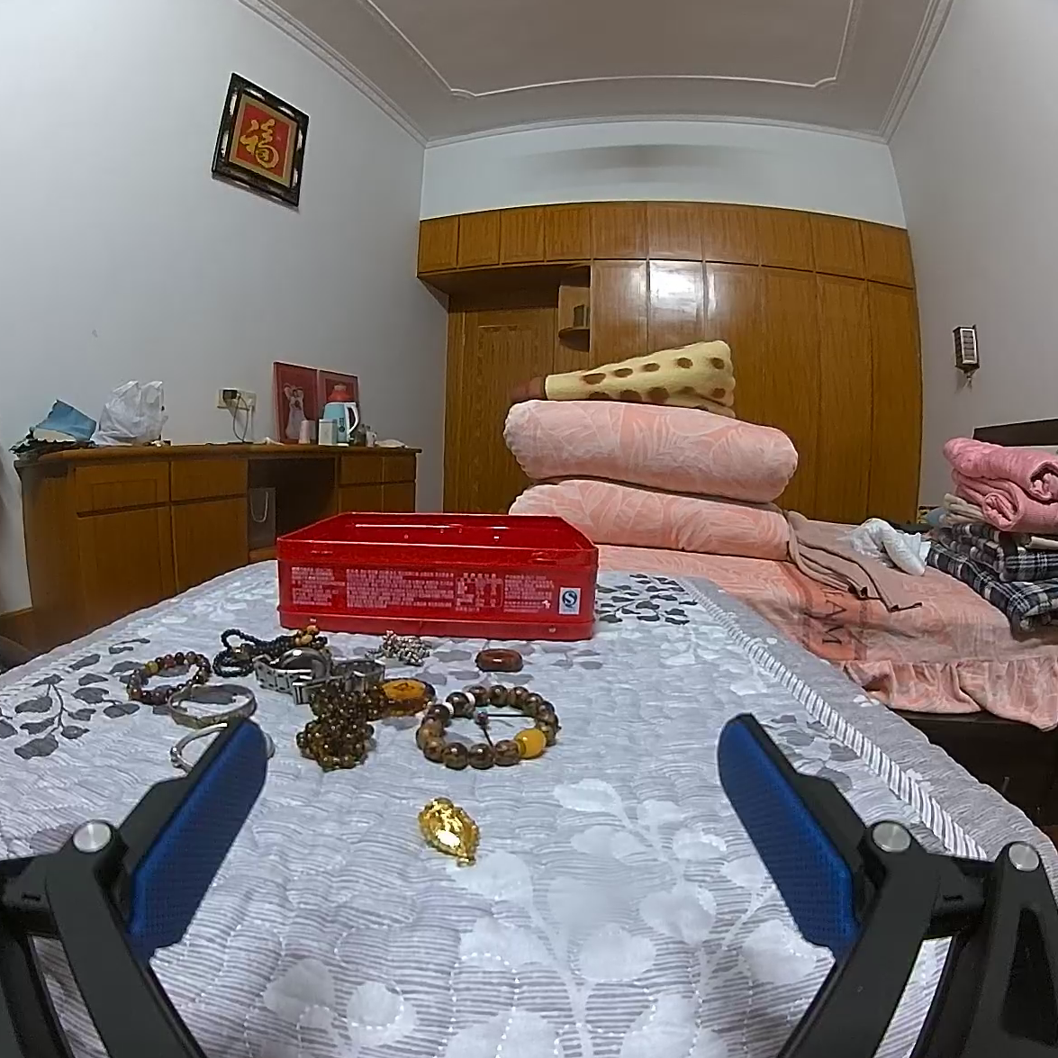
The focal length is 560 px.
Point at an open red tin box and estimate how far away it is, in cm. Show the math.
Location: (437, 574)
Edges: (278, 572), (596, 580)
Size in the image = sqrt((596 - 278)^2 + (580 - 572)^2) = 318 px
Physical size ≈ 23.9 cm
Depth = focal length * physical size / size in the image = 560 * 23.9 / 318 = 42.1 cm
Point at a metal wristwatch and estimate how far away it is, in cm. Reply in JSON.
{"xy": [310, 673], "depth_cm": 28.8}
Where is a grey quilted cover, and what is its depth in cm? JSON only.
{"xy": [581, 1011], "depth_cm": 10.5}
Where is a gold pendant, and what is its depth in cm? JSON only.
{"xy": [447, 831], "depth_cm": 17.5}
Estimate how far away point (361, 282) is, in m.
3.140
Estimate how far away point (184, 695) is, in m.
0.267
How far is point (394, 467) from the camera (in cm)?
295.3
